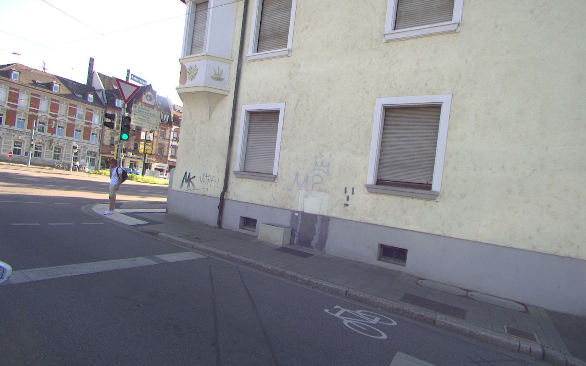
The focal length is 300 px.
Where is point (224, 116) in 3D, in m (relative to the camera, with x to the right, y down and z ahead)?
(-2.15, -2.23, 9.29)

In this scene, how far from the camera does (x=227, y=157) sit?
9.07m

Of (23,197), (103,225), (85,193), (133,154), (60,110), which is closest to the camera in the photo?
(103,225)

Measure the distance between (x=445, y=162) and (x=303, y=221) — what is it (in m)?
3.46

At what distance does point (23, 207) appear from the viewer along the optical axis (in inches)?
349

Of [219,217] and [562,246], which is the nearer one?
[562,246]

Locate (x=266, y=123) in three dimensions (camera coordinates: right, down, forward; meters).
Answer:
(-0.79, -1.88, 8.64)

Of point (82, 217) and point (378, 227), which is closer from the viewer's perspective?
point (378, 227)

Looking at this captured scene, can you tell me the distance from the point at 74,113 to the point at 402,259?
2350 inches

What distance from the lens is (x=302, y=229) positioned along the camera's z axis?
757 cm

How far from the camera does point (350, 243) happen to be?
6914 millimetres

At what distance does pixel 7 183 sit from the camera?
1421 cm

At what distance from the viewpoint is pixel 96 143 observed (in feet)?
177

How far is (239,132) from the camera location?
893 centimetres

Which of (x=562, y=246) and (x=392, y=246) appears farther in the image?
(x=392, y=246)

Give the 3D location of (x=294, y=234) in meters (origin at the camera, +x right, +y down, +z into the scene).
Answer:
(0.00, 1.06, 7.69)

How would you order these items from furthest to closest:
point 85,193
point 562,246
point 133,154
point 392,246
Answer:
point 133,154, point 85,193, point 392,246, point 562,246

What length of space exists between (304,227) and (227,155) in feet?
11.1

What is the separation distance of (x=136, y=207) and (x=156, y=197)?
7051mm

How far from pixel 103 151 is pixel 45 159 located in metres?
8.86

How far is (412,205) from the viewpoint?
6329 mm

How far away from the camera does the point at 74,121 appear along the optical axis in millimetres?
50679

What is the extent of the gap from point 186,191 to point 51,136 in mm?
52425
